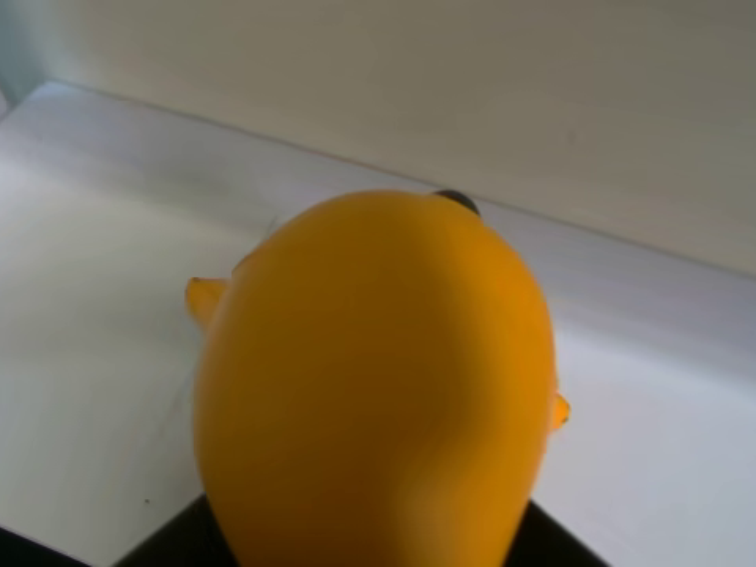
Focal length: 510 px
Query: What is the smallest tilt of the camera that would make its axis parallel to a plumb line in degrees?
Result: 35
